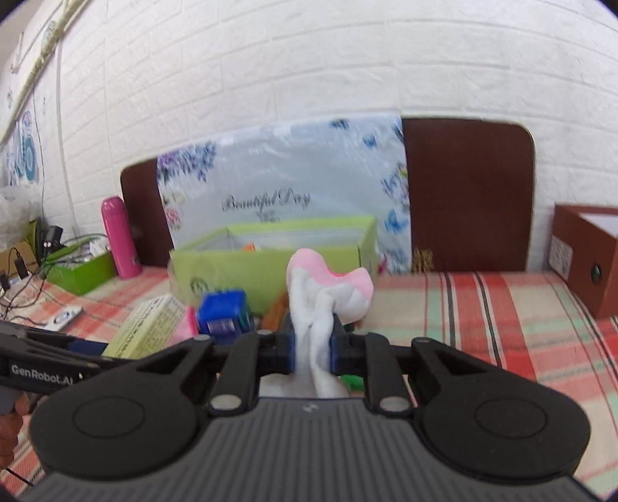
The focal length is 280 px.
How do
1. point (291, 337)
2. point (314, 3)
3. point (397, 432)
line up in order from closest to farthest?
point (397, 432) < point (291, 337) < point (314, 3)

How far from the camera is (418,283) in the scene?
15.81 inches

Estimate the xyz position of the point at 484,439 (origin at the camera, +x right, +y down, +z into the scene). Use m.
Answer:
(0.034, 0.037, 0.038)

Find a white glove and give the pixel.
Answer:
(317, 309)

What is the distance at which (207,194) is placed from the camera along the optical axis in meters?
0.515

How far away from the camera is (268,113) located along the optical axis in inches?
17.71

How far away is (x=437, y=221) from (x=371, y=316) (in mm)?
181

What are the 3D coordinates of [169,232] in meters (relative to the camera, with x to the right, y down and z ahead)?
(-0.310, -0.039, 0.582)

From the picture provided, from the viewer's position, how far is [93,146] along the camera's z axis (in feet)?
2.004

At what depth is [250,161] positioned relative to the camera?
0.467 meters

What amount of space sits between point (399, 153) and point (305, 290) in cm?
32.5

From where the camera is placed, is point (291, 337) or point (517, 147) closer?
point (291, 337)

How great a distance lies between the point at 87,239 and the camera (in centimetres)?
70.2

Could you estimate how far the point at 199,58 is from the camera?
441 mm

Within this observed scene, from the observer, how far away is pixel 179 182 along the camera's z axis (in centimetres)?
52.3

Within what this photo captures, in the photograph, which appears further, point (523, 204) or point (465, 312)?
point (523, 204)

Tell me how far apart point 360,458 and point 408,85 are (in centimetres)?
45.7

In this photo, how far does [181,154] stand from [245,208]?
0.179 m
